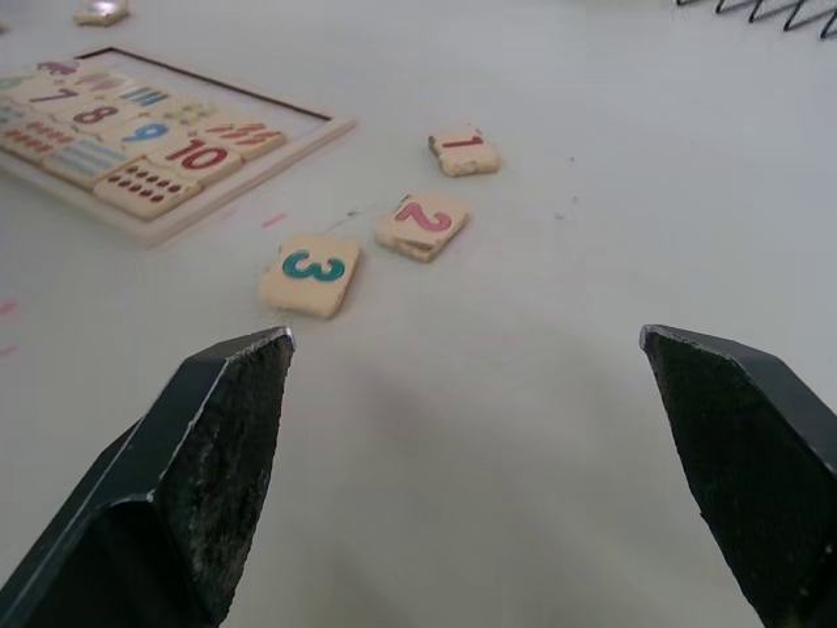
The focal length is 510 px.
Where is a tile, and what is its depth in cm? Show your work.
Position in the image: (309, 278)
Opposite edges: (273, 266), (349, 281)
Apparent span = √((349 − 273)² + (281 − 266)²) = 77 px
Physical span ≈ 2.7 cm
Depth = focal length × physical span ÷ apparent span = 510 × 2.7 ÷ 77 = 17.9 cm
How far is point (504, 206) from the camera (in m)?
0.211
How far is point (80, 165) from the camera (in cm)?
21.9
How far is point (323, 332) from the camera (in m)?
0.158
